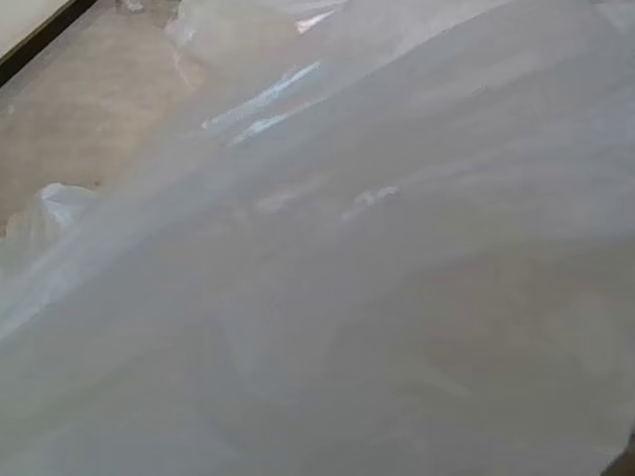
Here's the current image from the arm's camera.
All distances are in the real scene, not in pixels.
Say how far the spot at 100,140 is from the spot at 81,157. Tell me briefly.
They're about 0.06 metres apart.

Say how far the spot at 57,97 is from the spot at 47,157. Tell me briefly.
They're about 0.22 metres apart.

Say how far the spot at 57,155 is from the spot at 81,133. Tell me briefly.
They're about 0.08 metres apart.

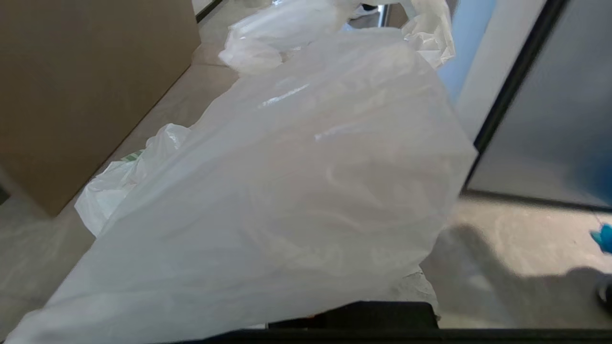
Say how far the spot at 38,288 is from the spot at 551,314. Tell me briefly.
They're about 1.25 metres apart.

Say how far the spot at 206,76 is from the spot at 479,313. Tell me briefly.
They're about 1.44 metres apart.

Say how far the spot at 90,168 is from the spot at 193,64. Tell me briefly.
They're about 0.81 metres apart.

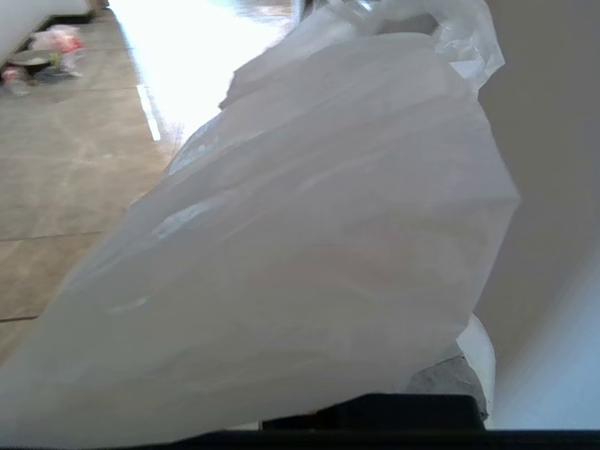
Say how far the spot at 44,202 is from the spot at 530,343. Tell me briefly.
They're about 1.22 metres apart.

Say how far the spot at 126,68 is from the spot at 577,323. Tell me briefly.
They're about 1.91 metres apart.

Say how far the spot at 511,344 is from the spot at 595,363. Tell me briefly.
They're about 0.11 metres apart.

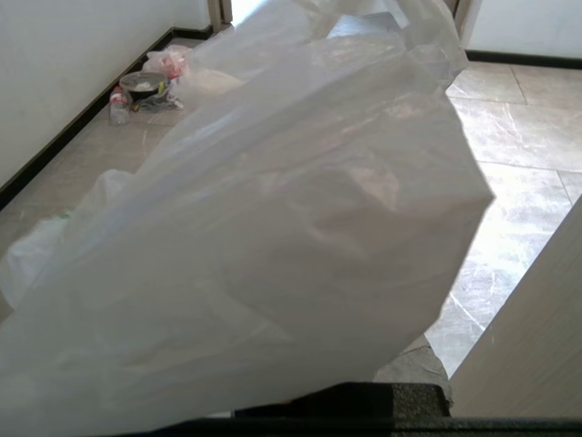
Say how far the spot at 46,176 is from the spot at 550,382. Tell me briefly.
They're about 1.31 metres apart.

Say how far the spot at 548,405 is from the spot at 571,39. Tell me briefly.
They're about 1.89 metres apart.

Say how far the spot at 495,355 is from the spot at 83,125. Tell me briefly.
They're about 1.42 metres apart.

